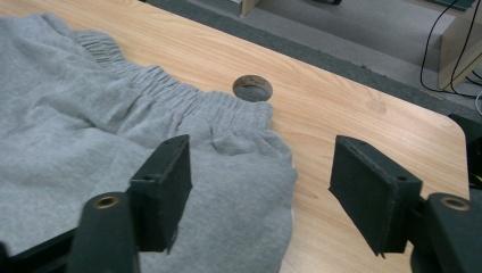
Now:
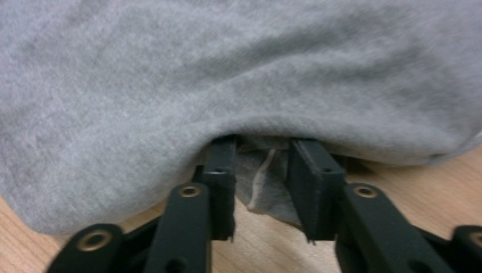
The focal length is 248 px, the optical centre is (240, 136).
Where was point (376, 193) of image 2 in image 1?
on the gripper
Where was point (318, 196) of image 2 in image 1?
on the gripper
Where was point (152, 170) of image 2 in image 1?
out of view
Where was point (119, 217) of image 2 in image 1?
out of view
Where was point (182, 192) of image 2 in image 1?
on the gripper
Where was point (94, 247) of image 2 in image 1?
on the gripper
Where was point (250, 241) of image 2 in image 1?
out of view
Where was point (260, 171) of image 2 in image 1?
out of view
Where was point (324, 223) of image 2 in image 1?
on the gripper
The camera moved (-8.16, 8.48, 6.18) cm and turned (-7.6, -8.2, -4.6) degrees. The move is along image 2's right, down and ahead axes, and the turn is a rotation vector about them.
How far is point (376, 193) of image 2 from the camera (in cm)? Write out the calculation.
Match in image 1: it moves with the camera, so can't triangulate
Estimated depth ≈ 6.8 cm
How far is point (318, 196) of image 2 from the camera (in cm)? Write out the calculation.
Match in image 1: it moves with the camera, so can't triangulate
Estimated depth ≈ 7.2 cm
